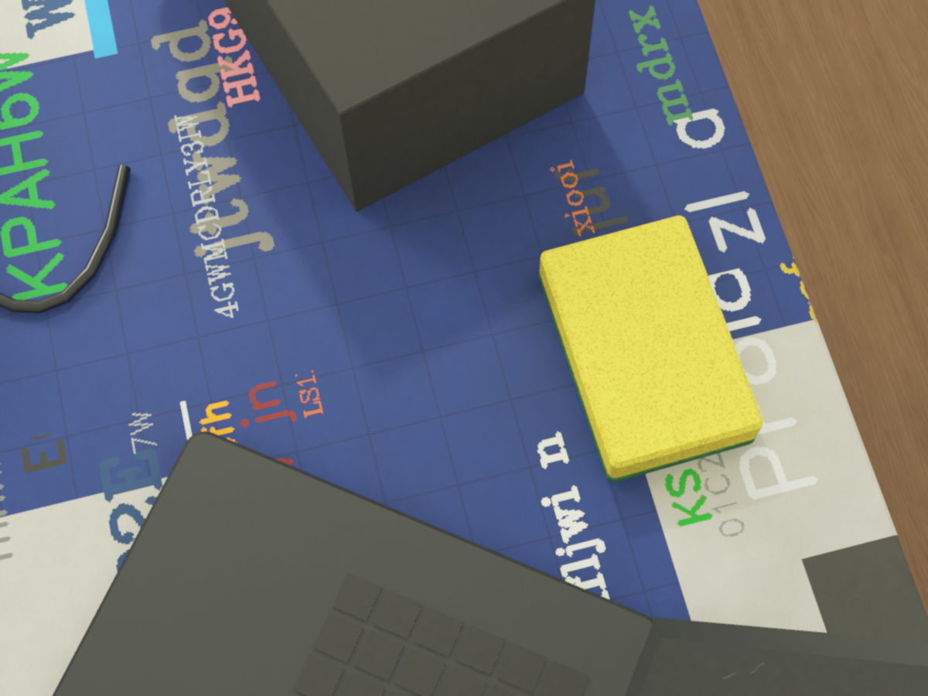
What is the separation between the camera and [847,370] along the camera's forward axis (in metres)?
1.48

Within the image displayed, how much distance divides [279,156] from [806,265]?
0.92 m

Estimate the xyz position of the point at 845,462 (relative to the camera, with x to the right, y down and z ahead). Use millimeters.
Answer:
(171, 51, 660)

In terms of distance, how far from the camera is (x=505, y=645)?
2.032 feet

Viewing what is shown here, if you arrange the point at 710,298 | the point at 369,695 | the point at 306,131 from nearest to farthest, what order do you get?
the point at 369,695 < the point at 710,298 < the point at 306,131

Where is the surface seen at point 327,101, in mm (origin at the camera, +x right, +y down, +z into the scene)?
(-59, -106, 635)

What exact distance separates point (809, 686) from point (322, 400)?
0.26 metres

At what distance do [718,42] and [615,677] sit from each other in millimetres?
1139

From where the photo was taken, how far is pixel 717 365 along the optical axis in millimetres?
652

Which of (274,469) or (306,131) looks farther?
(306,131)

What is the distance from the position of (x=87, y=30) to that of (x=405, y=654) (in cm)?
36.0

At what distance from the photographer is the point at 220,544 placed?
2.090 ft

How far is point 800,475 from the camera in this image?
658 mm

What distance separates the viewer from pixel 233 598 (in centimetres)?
62.8

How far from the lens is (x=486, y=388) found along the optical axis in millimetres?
675

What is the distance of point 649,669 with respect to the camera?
0.61 m

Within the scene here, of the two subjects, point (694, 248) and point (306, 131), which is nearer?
point (694, 248)

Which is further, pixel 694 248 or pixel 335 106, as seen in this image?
pixel 694 248

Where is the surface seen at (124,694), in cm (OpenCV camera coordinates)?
(-14.1, 14.4, 61.4)

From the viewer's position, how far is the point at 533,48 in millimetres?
667

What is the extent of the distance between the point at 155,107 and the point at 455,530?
0.864 feet

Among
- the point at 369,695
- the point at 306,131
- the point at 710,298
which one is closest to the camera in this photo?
the point at 369,695

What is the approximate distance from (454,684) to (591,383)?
14.3 cm
